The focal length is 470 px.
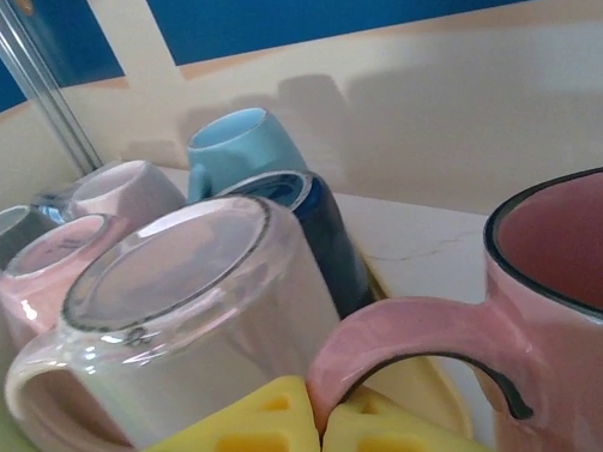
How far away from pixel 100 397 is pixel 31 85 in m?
0.788

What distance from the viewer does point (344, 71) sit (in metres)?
0.362

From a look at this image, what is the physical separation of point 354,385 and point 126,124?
26.80 inches

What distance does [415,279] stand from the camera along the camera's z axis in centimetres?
28.5

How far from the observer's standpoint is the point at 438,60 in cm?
30.6

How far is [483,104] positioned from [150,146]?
19.48 inches

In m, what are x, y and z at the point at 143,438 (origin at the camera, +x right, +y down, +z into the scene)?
(-0.047, 0.063, 0.139)

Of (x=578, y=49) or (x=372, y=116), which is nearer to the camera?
(x=578, y=49)

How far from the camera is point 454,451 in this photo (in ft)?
0.210

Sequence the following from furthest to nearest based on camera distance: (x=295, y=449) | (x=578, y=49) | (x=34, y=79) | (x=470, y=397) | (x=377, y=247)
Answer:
(x=34, y=79)
(x=377, y=247)
(x=578, y=49)
(x=470, y=397)
(x=295, y=449)

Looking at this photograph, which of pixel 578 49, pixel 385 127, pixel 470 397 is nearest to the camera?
pixel 470 397

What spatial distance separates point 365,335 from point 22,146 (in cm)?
85.8

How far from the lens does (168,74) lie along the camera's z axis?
0.533 metres

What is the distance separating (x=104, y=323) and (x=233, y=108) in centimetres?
38.6

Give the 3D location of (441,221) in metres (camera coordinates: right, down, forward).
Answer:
(0.099, -0.003, 0.330)

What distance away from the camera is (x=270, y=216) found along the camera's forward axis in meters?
0.154

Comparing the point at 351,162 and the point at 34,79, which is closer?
the point at 351,162

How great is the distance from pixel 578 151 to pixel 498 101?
0.186 feet

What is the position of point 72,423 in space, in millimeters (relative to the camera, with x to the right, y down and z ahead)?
(-90, 78, 185)

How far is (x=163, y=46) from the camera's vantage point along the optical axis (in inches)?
19.93

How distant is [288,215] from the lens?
159 mm

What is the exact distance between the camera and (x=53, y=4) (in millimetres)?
621

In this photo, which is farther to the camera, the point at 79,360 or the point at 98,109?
the point at 98,109
